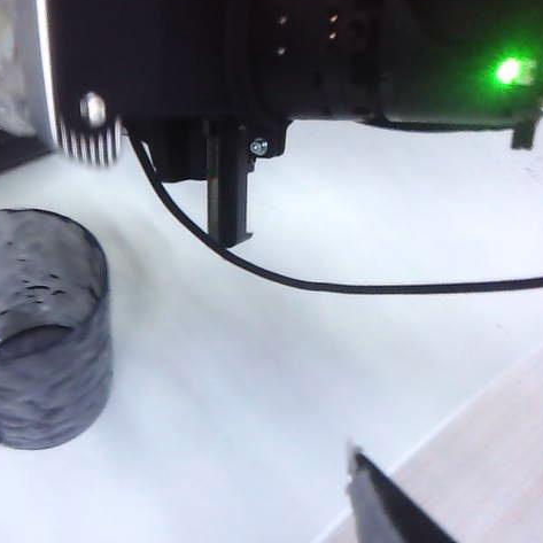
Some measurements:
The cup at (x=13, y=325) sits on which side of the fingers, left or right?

left

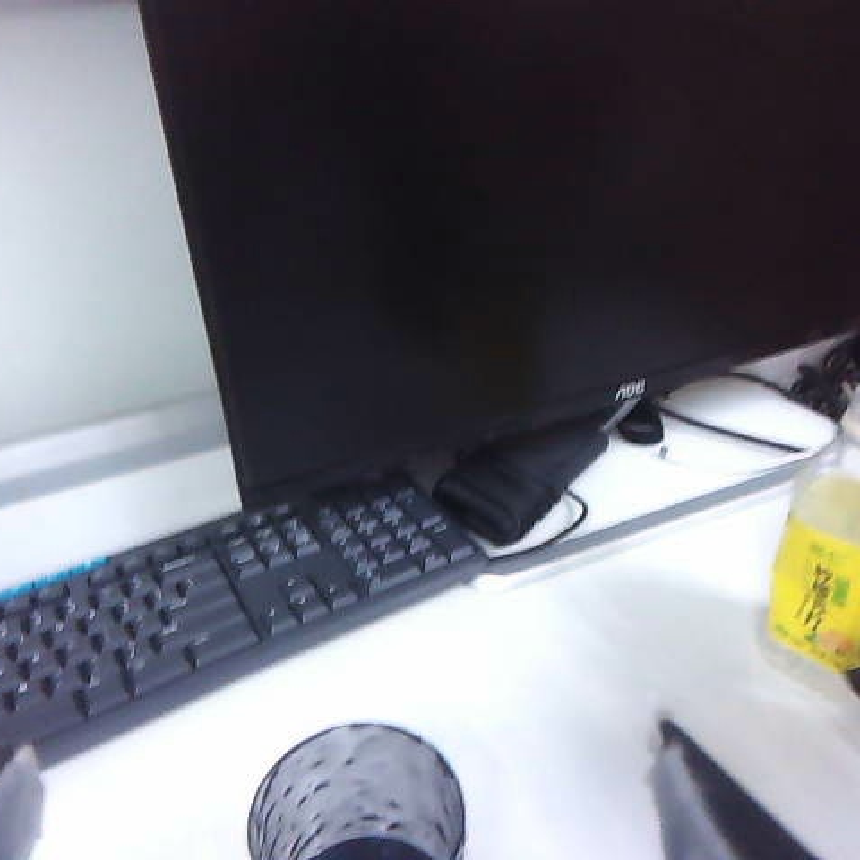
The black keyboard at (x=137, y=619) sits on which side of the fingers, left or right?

left

